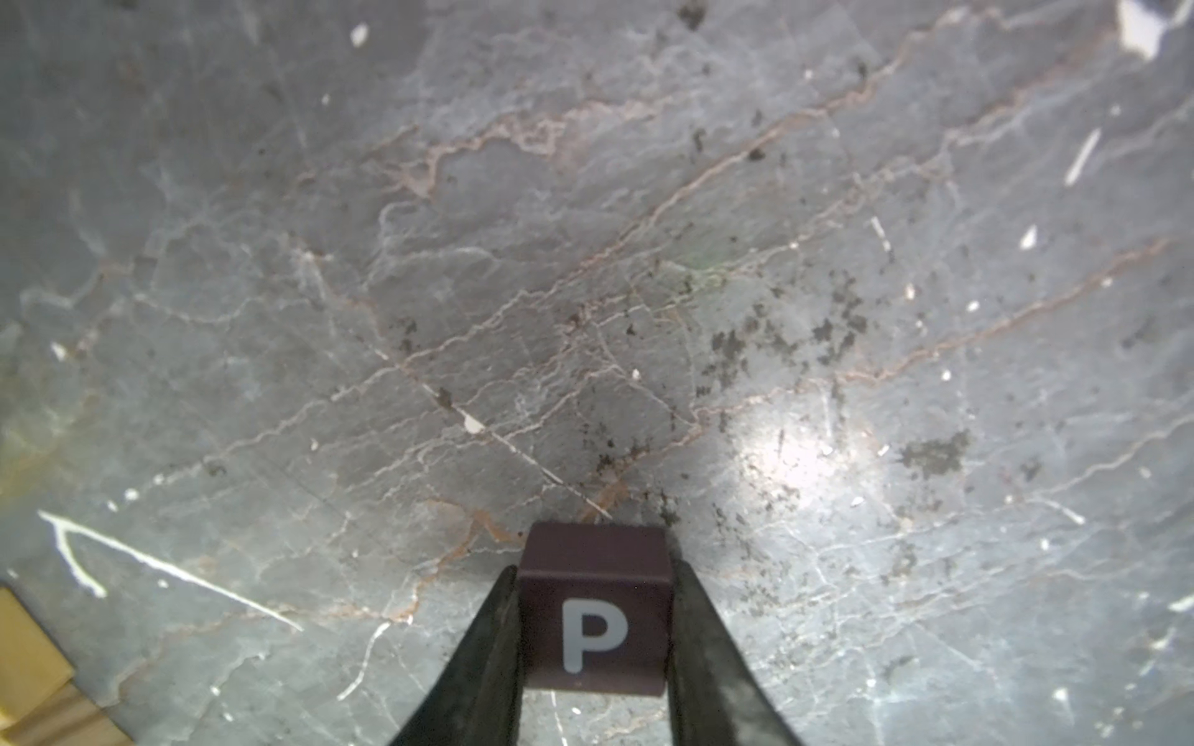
The block at column 594, row 573 has a width of 30 mm.
From the lens, the block at column 594, row 573 is about 82 mm away.
